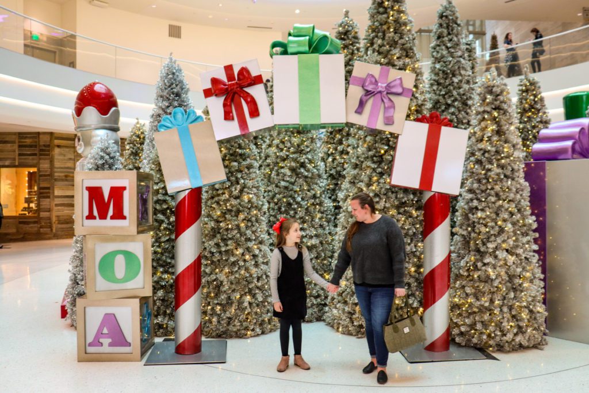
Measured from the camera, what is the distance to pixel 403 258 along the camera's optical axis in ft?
12.3

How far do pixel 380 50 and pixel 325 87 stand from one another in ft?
4.07

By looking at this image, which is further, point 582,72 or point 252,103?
point 582,72

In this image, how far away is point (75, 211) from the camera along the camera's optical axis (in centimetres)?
423

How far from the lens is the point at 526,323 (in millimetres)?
4473

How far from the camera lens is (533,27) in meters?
18.3

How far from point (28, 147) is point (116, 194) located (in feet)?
43.5

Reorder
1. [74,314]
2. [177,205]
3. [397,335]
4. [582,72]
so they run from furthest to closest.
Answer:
[582,72] → [74,314] → [177,205] → [397,335]

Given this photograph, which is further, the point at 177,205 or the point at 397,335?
the point at 177,205

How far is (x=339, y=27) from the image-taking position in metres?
6.41

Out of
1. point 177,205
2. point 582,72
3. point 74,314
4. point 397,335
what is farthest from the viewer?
point 582,72

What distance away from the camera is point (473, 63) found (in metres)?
7.28

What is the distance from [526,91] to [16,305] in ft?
25.0

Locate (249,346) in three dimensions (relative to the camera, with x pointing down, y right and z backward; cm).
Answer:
(142, -43, -476)

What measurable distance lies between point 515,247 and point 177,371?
310 cm

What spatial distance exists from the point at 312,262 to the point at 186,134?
220 centimetres

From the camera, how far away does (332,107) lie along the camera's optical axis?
4.14 m

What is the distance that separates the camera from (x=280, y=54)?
4.17 m

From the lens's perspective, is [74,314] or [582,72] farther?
[582,72]

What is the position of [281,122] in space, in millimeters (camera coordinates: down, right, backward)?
(-605, -106, -4145)

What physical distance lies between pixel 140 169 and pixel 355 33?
316cm

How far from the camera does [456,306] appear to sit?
4.67 metres

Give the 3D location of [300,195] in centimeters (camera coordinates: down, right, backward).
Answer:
(-1, 7, -566)
